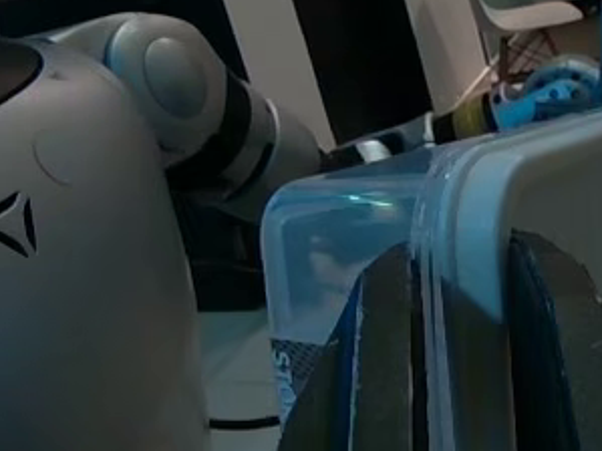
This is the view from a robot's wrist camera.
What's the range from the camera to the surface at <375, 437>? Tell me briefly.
It's 7.3 centimeters away.
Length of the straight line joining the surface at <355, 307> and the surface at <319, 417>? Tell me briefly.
Straight line: 1.7 centimeters.
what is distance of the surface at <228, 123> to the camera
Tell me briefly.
I'd say 42.1 centimeters.
